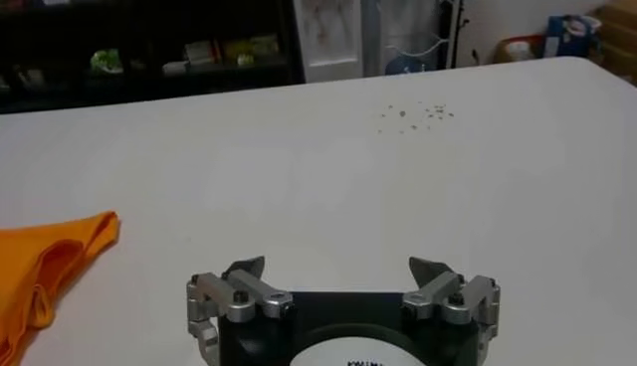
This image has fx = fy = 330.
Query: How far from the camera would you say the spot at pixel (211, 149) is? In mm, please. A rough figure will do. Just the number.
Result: 482
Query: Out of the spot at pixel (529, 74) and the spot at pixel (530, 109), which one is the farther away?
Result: spot at pixel (529, 74)
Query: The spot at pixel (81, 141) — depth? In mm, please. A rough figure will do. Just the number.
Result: 557
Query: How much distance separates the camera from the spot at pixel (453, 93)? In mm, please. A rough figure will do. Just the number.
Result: 524
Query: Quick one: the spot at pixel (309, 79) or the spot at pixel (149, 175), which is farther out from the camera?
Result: spot at pixel (309, 79)
